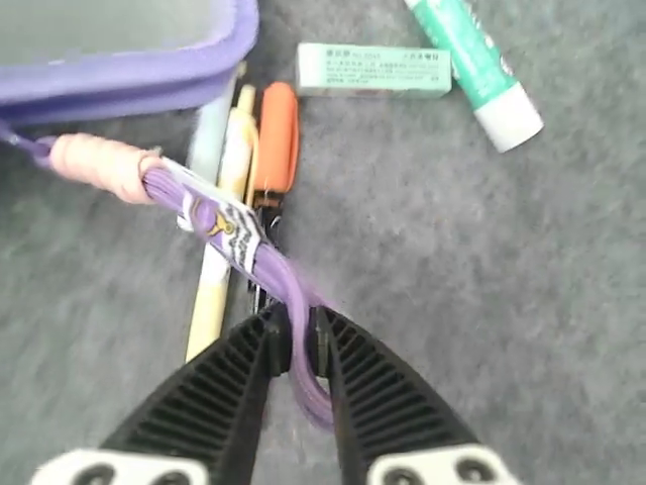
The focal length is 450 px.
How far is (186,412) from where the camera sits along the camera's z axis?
88 mm

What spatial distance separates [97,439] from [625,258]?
24.0cm

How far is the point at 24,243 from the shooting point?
17.0 centimetres

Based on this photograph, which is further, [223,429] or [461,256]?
[461,256]

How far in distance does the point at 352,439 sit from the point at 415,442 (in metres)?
0.011

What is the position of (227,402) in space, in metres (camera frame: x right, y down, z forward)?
(-0.021, 0.032, 0.092)

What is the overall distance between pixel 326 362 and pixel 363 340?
0.012 meters

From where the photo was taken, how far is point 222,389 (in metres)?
0.094

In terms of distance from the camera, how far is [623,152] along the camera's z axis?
0.211m

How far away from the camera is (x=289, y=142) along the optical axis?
17.9 cm

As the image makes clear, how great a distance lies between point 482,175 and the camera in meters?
0.199

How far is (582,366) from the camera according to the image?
209 mm

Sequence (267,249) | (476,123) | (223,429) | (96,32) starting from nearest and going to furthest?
(223,429) → (267,249) → (96,32) → (476,123)

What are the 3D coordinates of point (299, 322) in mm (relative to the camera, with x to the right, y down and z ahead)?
(-9, 22, 127)

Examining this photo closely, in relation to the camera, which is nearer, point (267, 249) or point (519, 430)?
point (267, 249)

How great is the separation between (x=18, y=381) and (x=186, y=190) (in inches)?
4.08

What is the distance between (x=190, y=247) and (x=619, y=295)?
19.3 cm

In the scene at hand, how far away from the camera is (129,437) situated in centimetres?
8.1

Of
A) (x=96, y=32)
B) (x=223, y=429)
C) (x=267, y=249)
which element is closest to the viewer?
(x=223, y=429)

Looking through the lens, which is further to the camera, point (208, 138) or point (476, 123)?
point (476, 123)

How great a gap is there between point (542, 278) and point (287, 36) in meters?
0.151

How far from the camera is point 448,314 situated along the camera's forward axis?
19.9 centimetres

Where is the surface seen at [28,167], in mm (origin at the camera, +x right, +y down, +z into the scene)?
(-113, -28, 169)
